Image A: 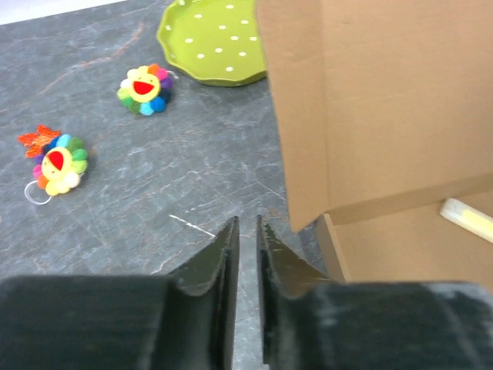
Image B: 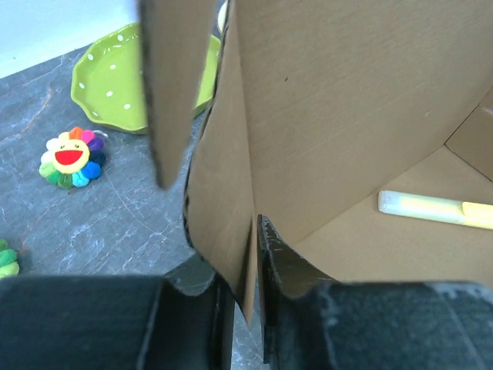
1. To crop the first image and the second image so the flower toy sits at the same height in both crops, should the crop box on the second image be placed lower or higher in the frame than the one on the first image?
lower
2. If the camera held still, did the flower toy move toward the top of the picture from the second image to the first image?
yes
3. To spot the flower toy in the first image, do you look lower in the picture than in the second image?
no
